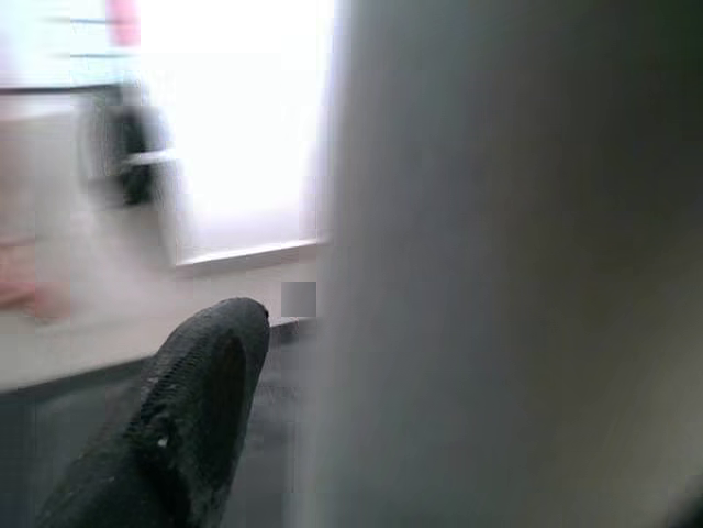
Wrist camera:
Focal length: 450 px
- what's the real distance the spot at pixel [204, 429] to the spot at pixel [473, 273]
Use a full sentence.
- The spot at pixel [204, 429] and the spot at pixel [473, 273] sit about 2.0 inches from each other.
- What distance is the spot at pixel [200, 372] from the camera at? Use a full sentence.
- The picture puts the spot at pixel [200, 372] at a depth of 2.7 inches.
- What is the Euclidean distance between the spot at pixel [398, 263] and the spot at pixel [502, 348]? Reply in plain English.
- Straight-line distance, the spot at pixel [398, 263] to the spot at pixel [502, 348]: 0.5 inches.
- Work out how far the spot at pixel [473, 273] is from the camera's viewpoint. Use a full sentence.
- The camera depth at the spot at pixel [473, 273] is 1.5 inches.
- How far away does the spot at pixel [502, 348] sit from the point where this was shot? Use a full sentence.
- In camera coordinates, the spot at pixel [502, 348] has a depth of 1.6 inches.
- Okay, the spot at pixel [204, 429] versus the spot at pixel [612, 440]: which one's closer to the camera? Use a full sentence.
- Of the spot at pixel [204, 429] and the spot at pixel [612, 440], the camera is closer to the spot at pixel [612, 440].
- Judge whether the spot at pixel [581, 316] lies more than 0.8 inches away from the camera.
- yep
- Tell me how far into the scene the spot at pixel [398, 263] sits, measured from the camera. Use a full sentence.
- Along the camera's viewing axis, the spot at pixel [398, 263] is 1.6 inches out.
